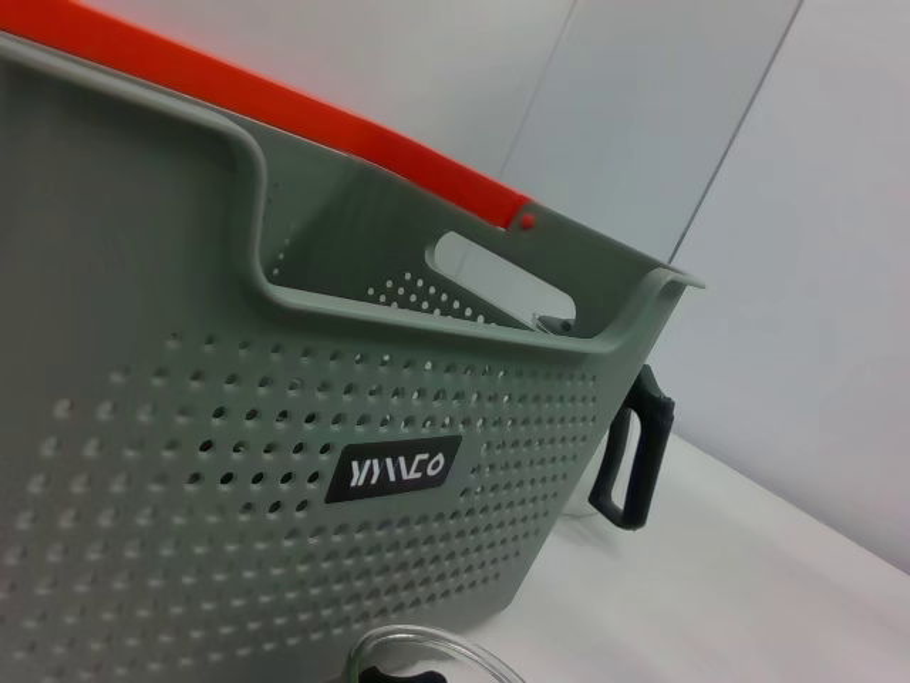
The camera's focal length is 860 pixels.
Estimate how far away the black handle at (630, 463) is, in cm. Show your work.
True size: about 9.8 cm
Opposite edges: (613, 522), (656, 382)
Size in the image = sqrt((656 - 613)^2 + (522 - 382)^2) = 146 px
Depth = focal length * true size / size in the image = 860 * 9.8 / 146 = 57.7 cm
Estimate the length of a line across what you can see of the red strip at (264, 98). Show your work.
True size: about 2.3 cm
Opposite edges: (256, 119), (272, 81)
Size in the image = sqrt((272 - 256)^2 + (119 - 81)^2) = 41 px
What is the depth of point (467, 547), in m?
0.36
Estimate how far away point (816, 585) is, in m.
0.70
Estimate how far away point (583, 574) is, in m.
0.54
